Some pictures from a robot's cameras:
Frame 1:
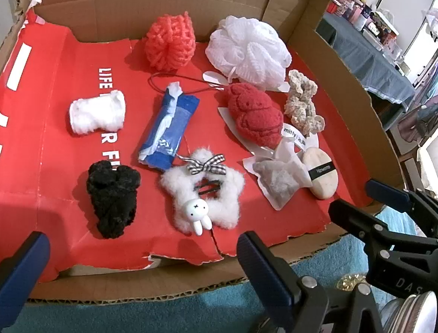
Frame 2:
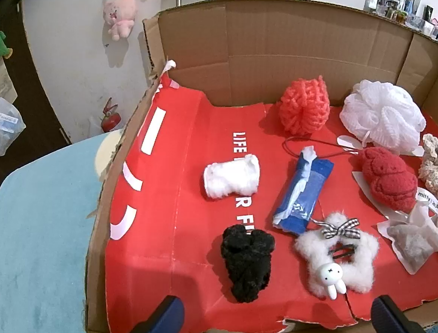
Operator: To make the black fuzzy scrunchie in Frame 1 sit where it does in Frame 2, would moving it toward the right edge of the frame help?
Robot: yes
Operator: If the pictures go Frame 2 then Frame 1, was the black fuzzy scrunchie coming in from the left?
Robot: no
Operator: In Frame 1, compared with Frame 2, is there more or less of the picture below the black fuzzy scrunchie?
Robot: more
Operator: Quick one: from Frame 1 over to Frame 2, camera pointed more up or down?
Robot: up
